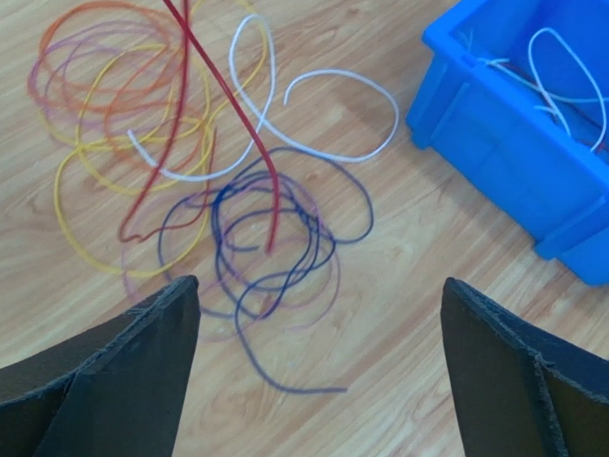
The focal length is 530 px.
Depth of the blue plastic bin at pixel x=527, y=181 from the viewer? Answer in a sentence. Relative to the camera, the blue plastic bin at pixel x=527, y=181 sits at a depth of 38.6 cm.
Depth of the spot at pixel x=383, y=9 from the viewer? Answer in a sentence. Relative to the camera, the spot at pixel x=383, y=9 sits at a depth of 50.2 cm.
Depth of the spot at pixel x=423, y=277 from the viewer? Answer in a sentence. Relative to the camera, the spot at pixel x=423, y=277 sits at a depth of 40.6 cm.
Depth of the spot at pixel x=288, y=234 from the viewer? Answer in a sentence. Relative to the camera, the spot at pixel x=288, y=234 sits at a depth of 40.7 cm.
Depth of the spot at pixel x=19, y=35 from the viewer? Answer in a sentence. Relative to the camera, the spot at pixel x=19, y=35 sits at a depth of 44.7 cm.
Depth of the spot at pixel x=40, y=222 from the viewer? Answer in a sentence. Relative to the camera, the spot at pixel x=40, y=222 sits at a depth of 39.0 cm.
